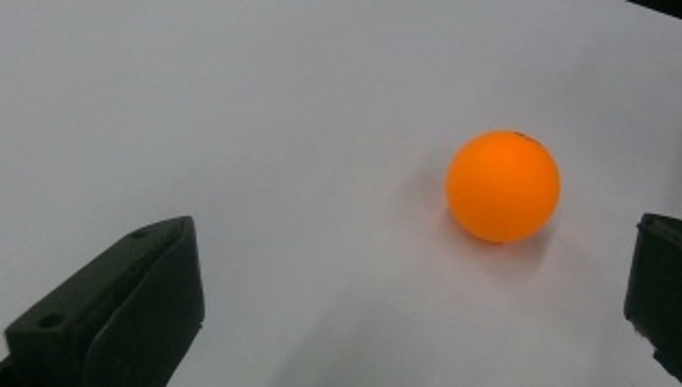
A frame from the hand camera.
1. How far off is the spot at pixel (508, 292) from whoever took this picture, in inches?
Approximately 6.4 inches
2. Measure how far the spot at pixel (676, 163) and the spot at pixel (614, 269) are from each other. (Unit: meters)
Approximately 0.086 meters
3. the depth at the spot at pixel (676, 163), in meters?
Approximately 0.218 meters
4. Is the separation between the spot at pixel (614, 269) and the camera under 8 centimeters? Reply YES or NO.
NO
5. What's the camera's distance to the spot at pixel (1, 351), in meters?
Approximately 0.138 meters
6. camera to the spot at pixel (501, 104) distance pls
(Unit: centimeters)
Approximately 23.9 centimeters
